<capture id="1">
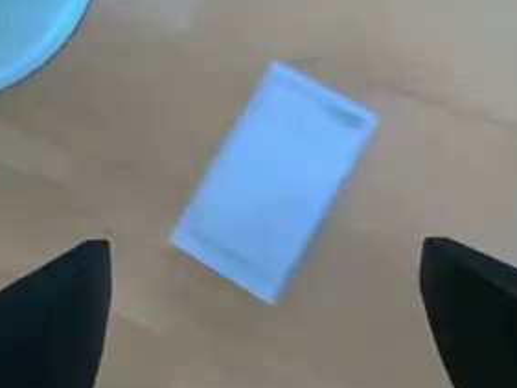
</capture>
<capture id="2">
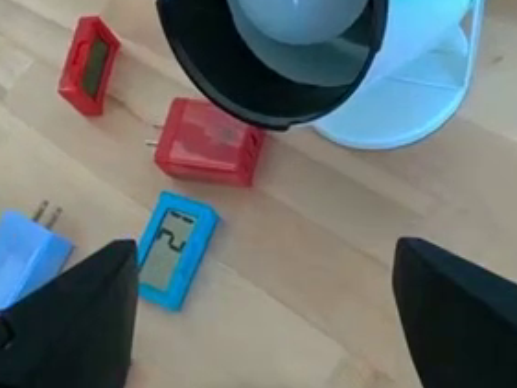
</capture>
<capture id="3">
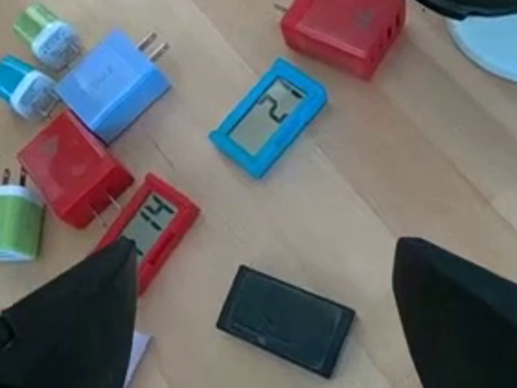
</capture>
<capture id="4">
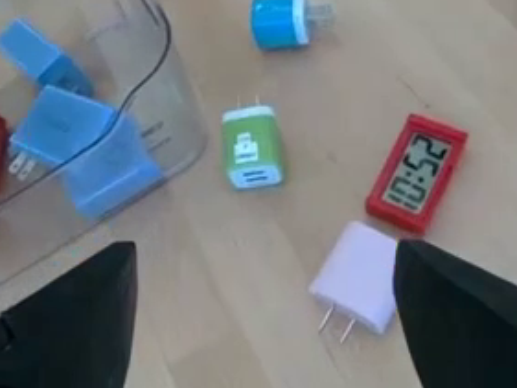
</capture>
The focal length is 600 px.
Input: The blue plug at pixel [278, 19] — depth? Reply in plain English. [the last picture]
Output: About 0.384 meters.
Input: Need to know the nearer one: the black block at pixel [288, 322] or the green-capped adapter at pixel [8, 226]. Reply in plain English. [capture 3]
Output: It looks like the black block is nearer.
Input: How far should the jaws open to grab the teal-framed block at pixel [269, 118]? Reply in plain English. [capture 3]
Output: 0.038 meters
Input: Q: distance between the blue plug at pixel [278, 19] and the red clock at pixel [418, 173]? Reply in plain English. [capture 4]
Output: Looks like 0.133 meters.
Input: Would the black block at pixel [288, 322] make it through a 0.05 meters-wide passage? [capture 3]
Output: Yes
